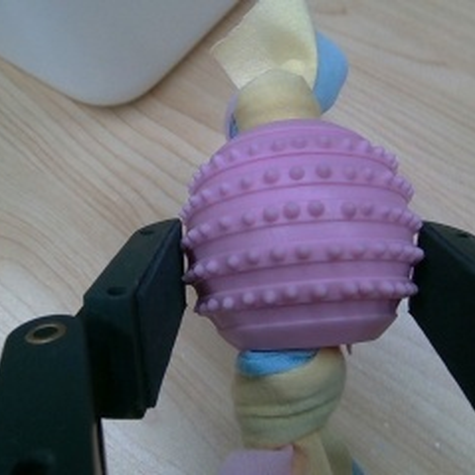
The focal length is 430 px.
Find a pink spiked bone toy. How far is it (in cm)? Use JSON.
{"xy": [301, 222], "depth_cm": 8.2}
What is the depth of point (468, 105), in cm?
22.1
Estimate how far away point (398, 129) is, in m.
0.22
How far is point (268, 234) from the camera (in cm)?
8.3
